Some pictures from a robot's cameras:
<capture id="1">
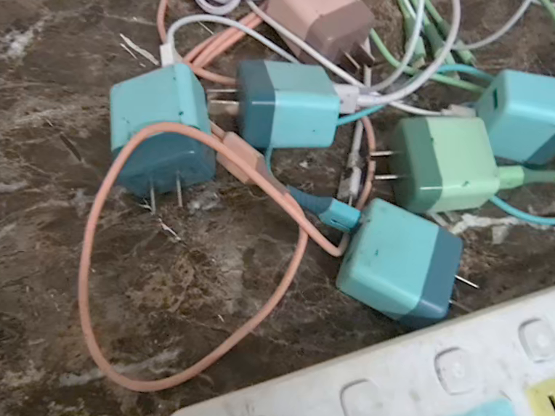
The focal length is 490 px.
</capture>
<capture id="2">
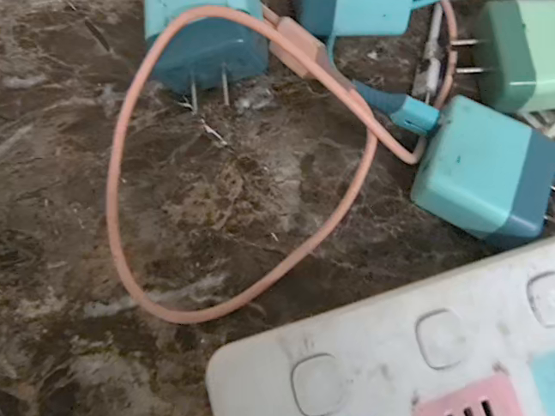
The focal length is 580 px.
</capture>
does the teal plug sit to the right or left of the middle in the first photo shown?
right

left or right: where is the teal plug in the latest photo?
right

